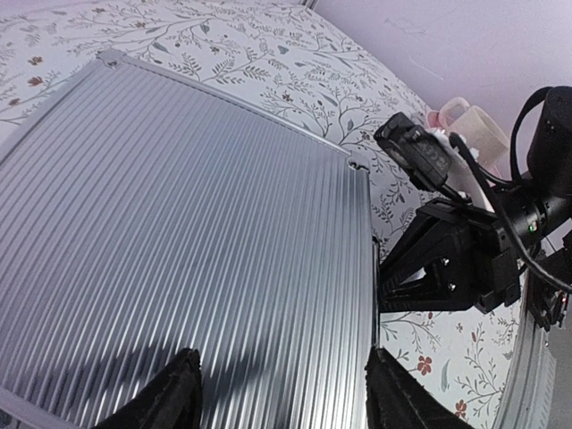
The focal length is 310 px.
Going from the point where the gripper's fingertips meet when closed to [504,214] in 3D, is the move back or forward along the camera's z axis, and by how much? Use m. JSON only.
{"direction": "forward", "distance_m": 0.053}

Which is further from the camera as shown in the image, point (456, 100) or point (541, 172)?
point (456, 100)

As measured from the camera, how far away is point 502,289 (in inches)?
6.12

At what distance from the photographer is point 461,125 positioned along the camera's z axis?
397 mm

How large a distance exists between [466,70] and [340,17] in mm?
328

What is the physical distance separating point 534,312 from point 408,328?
280 millimetres

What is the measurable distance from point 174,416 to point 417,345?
0.692 ft

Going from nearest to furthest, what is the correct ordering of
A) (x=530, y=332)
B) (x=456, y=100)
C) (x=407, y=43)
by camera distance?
(x=530, y=332) < (x=456, y=100) < (x=407, y=43)

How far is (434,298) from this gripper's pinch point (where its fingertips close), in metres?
0.15

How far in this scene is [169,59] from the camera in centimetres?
28.8

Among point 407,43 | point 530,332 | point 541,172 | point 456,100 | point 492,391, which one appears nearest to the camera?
point 541,172

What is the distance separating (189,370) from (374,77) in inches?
21.45

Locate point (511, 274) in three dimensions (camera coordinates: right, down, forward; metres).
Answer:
(0.145, 0.041, 0.153)

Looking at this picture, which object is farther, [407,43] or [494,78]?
[407,43]

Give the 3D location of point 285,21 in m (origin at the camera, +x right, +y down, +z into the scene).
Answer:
(0.004, -0.354, 0.495)

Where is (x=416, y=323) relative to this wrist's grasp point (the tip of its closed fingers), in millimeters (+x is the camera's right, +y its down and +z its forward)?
(111, 44, 134)

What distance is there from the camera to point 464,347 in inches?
9.27

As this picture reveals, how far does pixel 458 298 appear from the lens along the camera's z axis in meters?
0.18

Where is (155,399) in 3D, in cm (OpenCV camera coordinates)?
(-3.2, 4.7, 6.2)

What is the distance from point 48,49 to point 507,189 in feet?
1.48

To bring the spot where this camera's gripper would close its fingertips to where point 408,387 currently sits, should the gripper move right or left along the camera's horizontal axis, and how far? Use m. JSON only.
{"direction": "right", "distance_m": 0.032}

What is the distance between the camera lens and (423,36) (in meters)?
0.54

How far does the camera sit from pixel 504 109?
499 mm

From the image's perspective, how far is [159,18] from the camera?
0.33 meters

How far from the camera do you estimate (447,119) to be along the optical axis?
1.480 feet

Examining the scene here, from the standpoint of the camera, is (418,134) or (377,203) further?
(377,203)

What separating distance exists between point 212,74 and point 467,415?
42.2 centimetres
